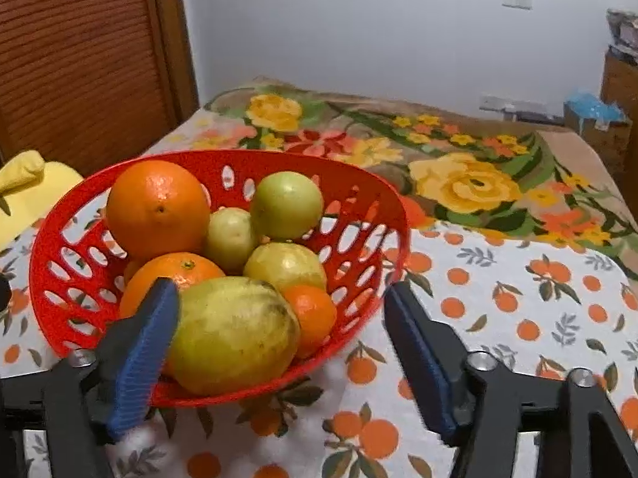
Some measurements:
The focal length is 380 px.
First claim: the big yellow-green fruit seen at 238,334 is closer to the camera than the smooth round green fruit seen at 285,204. Second claim: the smooth round green fruit seen at 285,204 is closer to the camera than the big yellow-green fruit seen at 238,334. Which should be rejected, the second claim or the first claim?

the second claim

Scanning this photo from top to bottom, which of the smooth round green fruit seen at 285,204 or the big yellow-green fruit seen at 238,334 do you reach last?

the big yellow-green fruit

